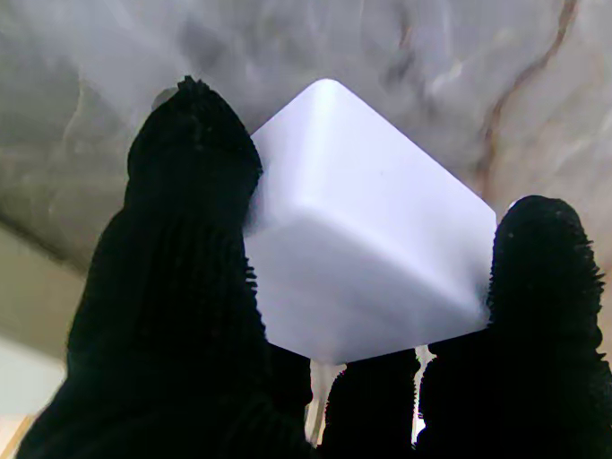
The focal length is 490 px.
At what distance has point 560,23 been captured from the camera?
3.60 inches

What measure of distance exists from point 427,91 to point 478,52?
0.013m

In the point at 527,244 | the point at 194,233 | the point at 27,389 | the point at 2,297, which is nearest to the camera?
the point at 194,233

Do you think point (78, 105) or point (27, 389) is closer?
point (78, 105)

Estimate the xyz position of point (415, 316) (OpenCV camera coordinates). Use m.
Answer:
(0.026, 0.021, 0.113)

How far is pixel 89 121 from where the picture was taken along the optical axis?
126 millimetres

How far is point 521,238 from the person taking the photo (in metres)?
0.101

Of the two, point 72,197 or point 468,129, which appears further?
point 72,197

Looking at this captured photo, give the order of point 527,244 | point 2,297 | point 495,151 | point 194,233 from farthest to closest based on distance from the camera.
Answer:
point 2,297 → point 495,151 → point 527,244 → point 194,233

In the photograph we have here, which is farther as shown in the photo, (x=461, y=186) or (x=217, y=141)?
(x=461, y=186)

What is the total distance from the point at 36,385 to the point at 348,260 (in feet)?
0.578

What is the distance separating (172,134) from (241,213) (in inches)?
0.67

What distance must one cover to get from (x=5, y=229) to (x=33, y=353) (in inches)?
1.85

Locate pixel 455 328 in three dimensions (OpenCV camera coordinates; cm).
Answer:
(3.7, 2.4, 11.6)

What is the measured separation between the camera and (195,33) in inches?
4.05

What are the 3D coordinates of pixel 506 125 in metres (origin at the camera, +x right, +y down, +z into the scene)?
(0.047, -0.024, 0.113)

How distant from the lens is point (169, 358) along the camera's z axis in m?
0.064

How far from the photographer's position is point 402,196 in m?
0.104

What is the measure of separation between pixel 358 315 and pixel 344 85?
5.2 cm

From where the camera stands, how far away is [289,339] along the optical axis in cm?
13.2

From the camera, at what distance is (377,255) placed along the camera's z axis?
0.096m

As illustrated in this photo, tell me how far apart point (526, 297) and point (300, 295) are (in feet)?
0.161

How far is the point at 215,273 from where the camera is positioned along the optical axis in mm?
73
